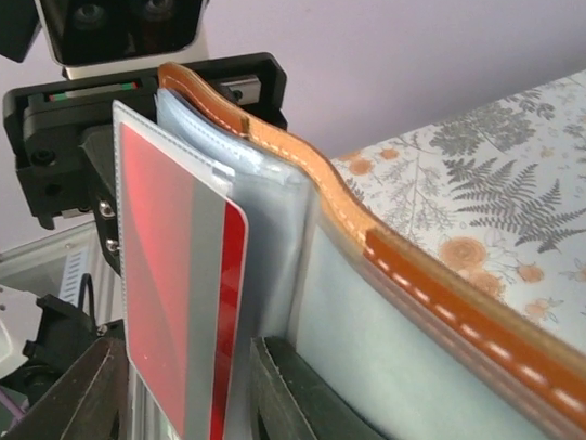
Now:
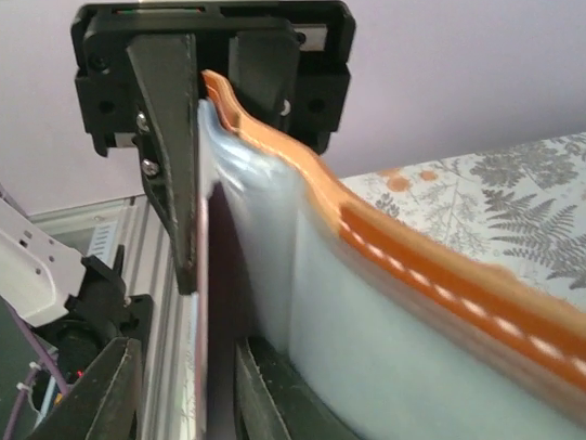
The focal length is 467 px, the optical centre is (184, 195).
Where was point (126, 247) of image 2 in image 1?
[95, 275]
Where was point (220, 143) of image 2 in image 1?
moved
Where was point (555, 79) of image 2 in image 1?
[499, 38]
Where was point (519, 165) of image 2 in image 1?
[477, 130]
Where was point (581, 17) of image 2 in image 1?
out of view
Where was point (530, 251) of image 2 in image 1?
[496, 219]
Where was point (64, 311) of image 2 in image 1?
[24, 359]
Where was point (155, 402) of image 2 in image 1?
[140, 432]
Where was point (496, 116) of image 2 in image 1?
[448, 83]
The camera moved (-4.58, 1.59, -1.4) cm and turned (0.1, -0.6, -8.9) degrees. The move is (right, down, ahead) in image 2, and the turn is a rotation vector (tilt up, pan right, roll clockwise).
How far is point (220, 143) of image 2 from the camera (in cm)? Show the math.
Same point in image 1: it moved, so can't triangulate
Depth by eye ≈ 9.1 cm
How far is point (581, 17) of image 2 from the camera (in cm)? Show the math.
Same point in image 1: out of view, so can't triangulate
Depth by eye ≈ 53.2 cm
